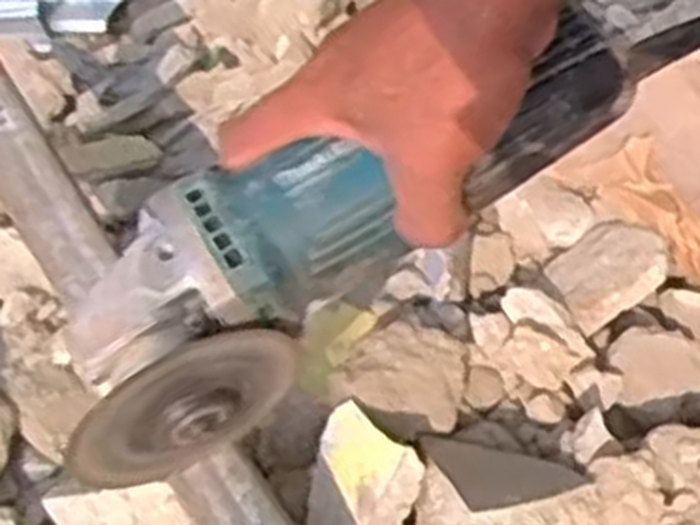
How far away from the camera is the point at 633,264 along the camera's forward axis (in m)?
0.67

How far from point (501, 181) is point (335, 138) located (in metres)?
0.07

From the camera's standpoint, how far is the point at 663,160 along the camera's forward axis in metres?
0.73

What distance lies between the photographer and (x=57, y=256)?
1.776 ft

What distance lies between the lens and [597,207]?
73.0 cm

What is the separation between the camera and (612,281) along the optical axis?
2.197ft

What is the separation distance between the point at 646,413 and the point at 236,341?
10.92 inches

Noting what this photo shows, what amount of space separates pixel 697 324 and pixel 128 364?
359 mm

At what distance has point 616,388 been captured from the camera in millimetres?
611

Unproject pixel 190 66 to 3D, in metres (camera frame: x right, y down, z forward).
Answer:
(-0.098, -0.126, 0.797)

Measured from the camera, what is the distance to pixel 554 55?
0.46m

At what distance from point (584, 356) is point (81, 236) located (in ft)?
0.85

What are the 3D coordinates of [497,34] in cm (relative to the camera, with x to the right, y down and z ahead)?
(5.1, -7.9, 40.9)

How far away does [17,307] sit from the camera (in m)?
0.68

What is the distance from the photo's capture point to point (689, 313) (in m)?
0.68

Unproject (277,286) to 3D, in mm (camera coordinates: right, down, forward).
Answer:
(-25, 9, 448)
